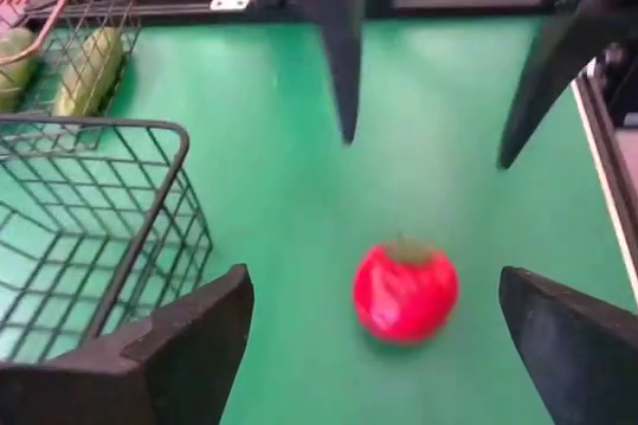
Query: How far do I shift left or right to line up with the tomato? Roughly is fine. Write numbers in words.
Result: right by twenty-six millimetres
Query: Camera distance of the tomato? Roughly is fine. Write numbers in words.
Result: two hundred twenty-four millimetres
